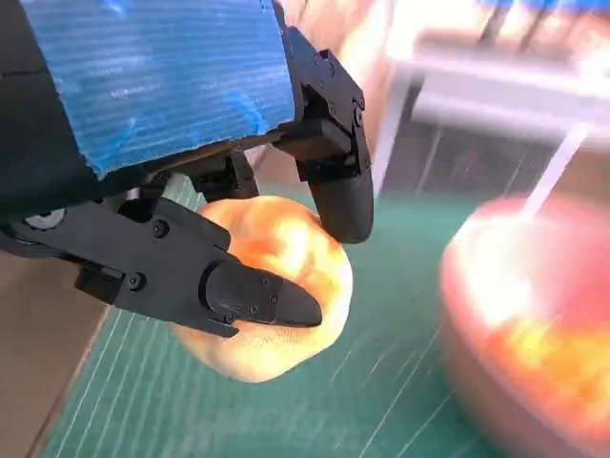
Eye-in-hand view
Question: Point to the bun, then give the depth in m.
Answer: (265,351), 0.134 meters

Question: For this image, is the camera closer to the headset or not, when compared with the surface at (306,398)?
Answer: I can't tell, because I don't see any headset.

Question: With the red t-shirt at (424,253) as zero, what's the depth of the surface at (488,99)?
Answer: I can't spot any red t-shirt.

